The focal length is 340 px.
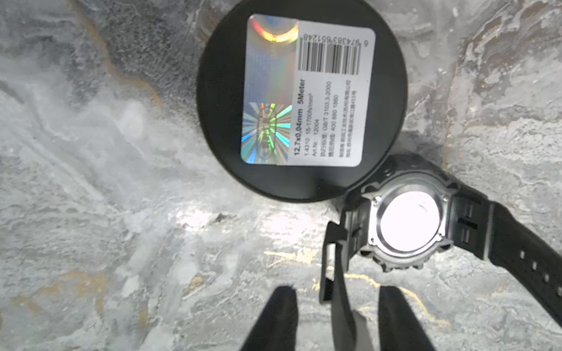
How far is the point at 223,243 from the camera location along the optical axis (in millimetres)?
175

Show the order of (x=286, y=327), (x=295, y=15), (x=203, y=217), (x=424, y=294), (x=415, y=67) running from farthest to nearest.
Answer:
(x=424, y=294)
(x=203, y=217)
(x=415, y=67)
(x=295, y=15)
(x=286, y=327)

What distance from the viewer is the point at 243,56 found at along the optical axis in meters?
0.123

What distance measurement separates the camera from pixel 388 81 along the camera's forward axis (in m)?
0.127

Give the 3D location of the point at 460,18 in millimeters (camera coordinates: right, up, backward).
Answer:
(83, 68, -136)

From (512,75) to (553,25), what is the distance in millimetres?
30

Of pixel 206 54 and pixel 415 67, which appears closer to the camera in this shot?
pixel 206 54

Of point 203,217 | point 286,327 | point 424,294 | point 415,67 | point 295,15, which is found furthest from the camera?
point 424,294

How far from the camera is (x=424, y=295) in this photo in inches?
7.51

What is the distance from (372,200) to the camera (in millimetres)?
149

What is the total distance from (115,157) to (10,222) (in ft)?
0.162

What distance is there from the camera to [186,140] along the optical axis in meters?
0.157

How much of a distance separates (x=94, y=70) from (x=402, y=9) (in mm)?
131

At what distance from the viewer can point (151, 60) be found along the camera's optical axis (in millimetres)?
144

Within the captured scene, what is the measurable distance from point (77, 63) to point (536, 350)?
0.960 ft

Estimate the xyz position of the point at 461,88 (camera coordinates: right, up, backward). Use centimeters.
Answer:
(8.8, 3.9, -14.8)

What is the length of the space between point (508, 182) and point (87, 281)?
0.693ft

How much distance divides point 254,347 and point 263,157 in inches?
2.72

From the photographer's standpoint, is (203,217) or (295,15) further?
(203,217)

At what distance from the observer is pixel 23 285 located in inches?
7.03

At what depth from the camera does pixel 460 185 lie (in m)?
0.148

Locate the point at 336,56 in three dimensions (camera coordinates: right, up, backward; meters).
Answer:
(0.021, 0.043, -0.123)

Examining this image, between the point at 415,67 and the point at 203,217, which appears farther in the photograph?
the point at 203,217
